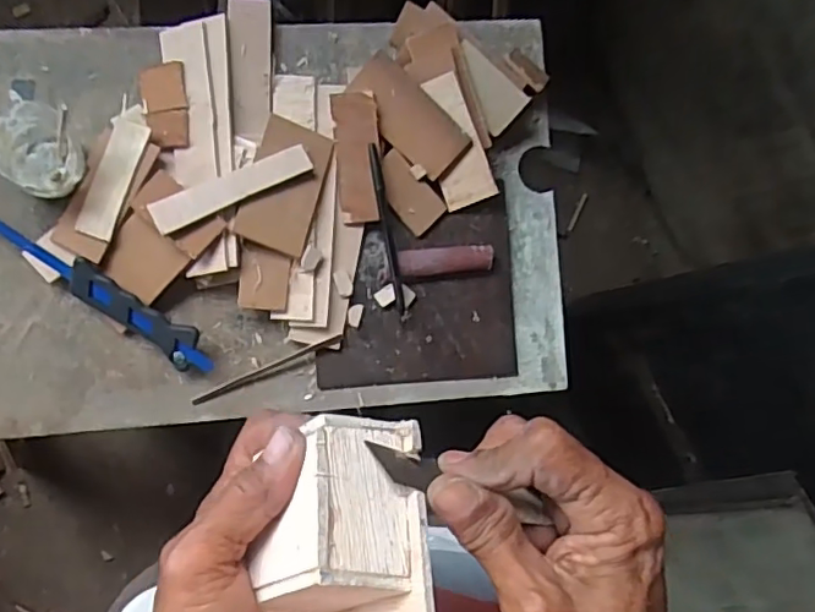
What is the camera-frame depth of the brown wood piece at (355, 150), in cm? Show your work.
Edge pixels: (352, 92), (363, 224)
Actual size parallel to the image plane: about 11.6 cm
Size in the image = sqrt((363 - 352)^2 + (224 - 92)^2) = 132 px
Focal length: about 690 px
Distance = focal length * actual size / size in the image = 690 * 11.6 / 132 = 60.6 cm
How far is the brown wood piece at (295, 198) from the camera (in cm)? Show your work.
Edge pixels: (306, 128), (263, 247)
Actual size parallel to the image plane: about 10.8 cm
Size in the image = sqrt((306 - 263)^2 + (247 - 128)^2) = 127 px
Distance = focal length * actual size / size in the image = 690 * 10.8 / 127 = 58.7 cm
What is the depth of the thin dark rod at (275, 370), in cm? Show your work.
Edge pixels: (193, 405), (342, 337)
Actual size parallel to the image plane: about 14.4 cm
Size in the image = sqrt((342 - 193)^2 + (405 - 337)^2) = 164 px
Distance = focal length * actual size / size in the image = 690 * 14.4 / 164 = 60.6 cm
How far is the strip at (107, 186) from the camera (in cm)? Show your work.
Edge pixels: (134, 120), (90, 237)
Actual size parallel to the image plane: about 10.6 cm
Size in the image = sqrt((134 - 90)^2 + (237 - 120)^2) = 125 px
Distance = focal length * actual size / size in the image = 690 * 10.6 / 125 = 58.5 cm
